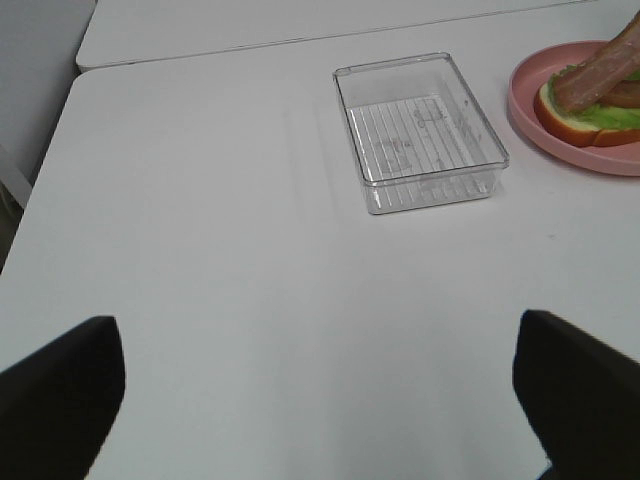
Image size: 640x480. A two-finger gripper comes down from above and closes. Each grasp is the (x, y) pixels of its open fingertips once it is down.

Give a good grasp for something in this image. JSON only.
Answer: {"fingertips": [[443, 123], [490, 118]]}

